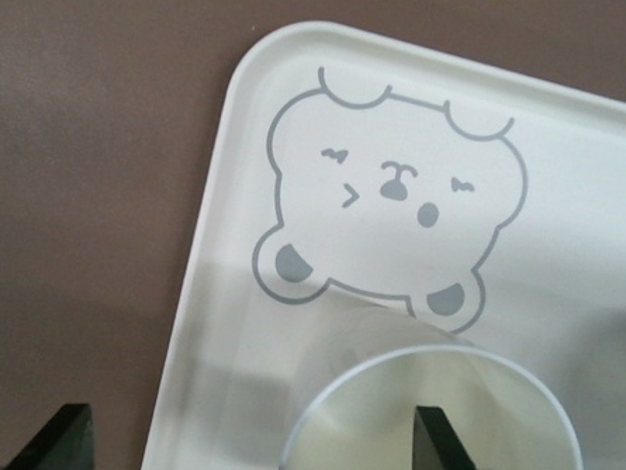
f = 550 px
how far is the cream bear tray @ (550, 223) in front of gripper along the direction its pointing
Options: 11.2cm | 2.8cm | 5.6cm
5.6cm
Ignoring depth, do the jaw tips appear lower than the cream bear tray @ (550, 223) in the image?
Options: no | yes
yes
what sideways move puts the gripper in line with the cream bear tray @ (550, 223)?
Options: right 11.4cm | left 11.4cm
right 11.4cm
